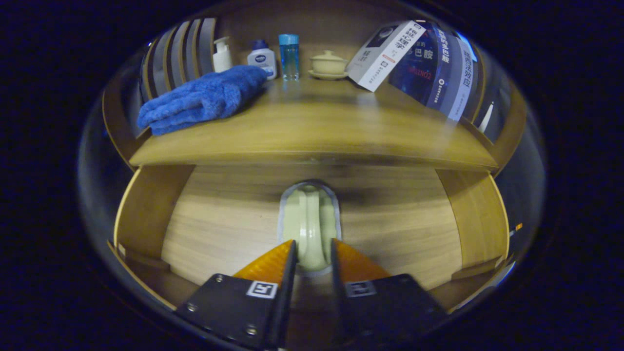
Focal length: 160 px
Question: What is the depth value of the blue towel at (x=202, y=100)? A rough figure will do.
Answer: It's roughly 5 inches from the lens.

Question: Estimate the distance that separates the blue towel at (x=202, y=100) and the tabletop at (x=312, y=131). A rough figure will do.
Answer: I'd say 5 inches.

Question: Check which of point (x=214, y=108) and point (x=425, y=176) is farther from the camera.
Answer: Point (x=425, y=176) lies farther out.

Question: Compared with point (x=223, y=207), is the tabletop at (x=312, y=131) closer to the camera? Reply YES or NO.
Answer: YES

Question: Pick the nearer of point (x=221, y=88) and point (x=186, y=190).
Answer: Point (x=221, y=88) sits closer.

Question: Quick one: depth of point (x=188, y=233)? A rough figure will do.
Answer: 7 inches or so.

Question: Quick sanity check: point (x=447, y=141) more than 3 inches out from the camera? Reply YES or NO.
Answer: YES

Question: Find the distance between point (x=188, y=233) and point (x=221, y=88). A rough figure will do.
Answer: Best guess: 9 inches.

